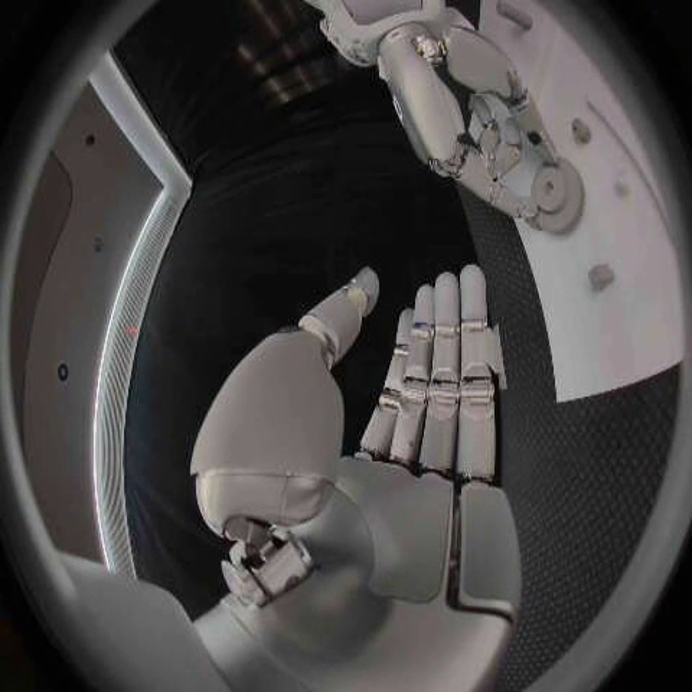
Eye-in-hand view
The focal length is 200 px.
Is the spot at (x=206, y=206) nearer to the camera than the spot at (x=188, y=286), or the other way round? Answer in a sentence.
Depth-wise, of the spot at (x=188, y=286) and the spot at (x=206, y=206), the nearer is the spot at (x=188, y=286).
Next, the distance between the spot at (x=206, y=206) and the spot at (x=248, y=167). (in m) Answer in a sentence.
As the crow flies, the spot at (x=206, y=206) to the spot at (x=248, y=167) is 0.380 m.
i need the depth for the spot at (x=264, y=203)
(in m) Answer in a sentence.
Relative to the camera, the spot at (x=264, y=203) sits at a depth of 0.844 m.
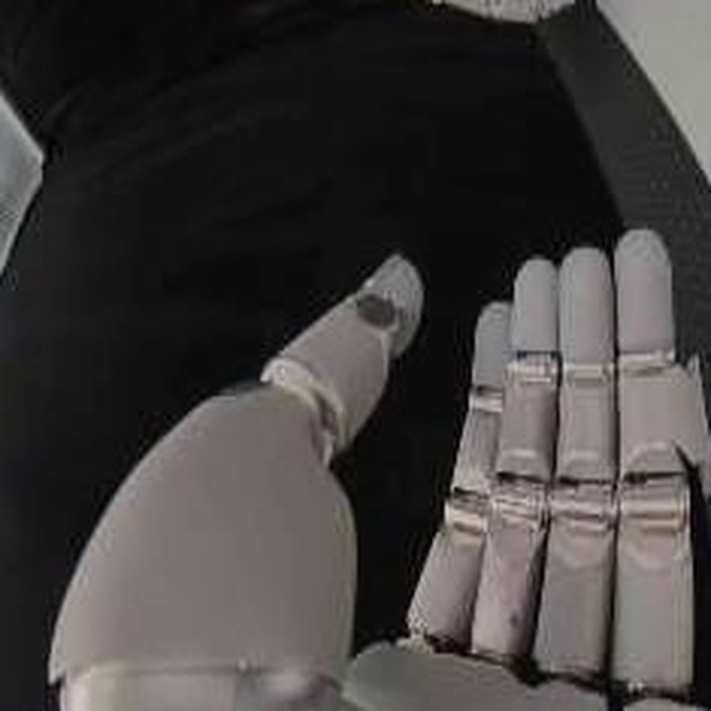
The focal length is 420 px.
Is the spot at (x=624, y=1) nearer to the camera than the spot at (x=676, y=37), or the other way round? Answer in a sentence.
Depth-wise, of the spot at (x=676, y=37) and the spot at (x=624, y=1), the nearer is the spot at (x=676, y=37).
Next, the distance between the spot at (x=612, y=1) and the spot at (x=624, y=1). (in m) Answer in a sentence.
As the crow flies, the spot at (x=612, y=1) to the spot at (x=624, y=1) is 0.023 m.
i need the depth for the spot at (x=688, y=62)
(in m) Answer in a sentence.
Relative to the camera, the spot at (x=688, y=62) sits at a depth of 0.188 m.
